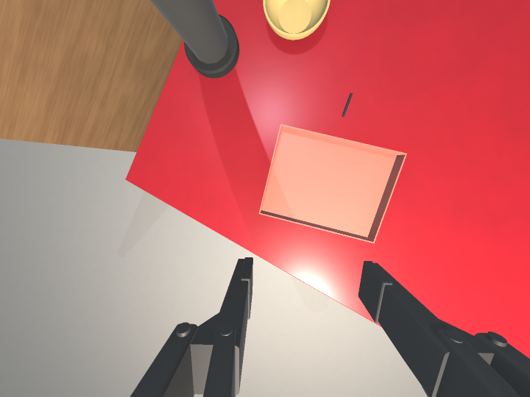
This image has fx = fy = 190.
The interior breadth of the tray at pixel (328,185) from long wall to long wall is 6.1 inches.
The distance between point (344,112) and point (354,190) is 5.4 inches.
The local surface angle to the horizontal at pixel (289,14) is 0°.
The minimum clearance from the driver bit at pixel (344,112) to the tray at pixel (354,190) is 1.6 inches.
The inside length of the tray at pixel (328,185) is 8.1 inches.
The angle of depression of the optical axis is 79°.
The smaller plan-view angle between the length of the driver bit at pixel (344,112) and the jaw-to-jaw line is 74°.
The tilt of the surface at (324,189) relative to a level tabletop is 0°.
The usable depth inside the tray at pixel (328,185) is 0.9 inches.
